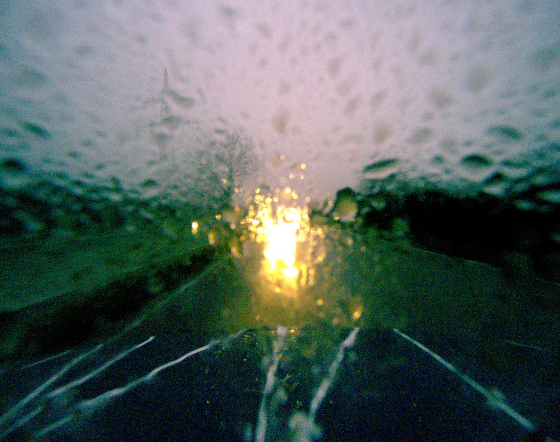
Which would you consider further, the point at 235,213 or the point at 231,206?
the point at 235,213

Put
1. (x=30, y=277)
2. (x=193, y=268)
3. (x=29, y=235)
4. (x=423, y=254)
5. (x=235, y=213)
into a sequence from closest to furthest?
1. (x=193, y=268)
2. (x=423, y=254)
3. (x=30, y=277)
4. (x=235, y=213)
5. (x=29, y=235)

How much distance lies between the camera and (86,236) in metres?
64.8

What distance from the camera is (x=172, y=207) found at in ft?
151

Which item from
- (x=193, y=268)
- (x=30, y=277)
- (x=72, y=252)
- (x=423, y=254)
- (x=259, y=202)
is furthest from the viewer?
(x=259, y=202)

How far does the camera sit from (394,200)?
861 inches

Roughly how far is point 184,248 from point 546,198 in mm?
37369

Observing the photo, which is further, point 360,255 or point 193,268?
point 360,255

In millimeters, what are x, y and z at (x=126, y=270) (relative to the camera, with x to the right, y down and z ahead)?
(-14152, 4545, 20580)

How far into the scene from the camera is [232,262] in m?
7.99

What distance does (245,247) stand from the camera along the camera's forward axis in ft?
39.9

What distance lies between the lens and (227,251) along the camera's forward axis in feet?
34.2

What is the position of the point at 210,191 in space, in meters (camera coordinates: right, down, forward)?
(-7.18, -3.11, 22.89)

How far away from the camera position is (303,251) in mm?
9991

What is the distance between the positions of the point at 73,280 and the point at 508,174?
32.7 metres

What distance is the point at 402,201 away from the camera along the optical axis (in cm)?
2135

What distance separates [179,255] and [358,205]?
24.4 metres

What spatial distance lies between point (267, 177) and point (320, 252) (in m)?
18.2

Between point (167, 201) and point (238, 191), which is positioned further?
point (167, 201)

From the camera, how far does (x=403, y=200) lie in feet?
69.7

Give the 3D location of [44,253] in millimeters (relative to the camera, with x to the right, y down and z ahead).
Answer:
(-37097, 5016, 35271)

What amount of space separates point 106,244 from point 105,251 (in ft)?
38.1

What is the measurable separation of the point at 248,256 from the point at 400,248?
7.02 metres
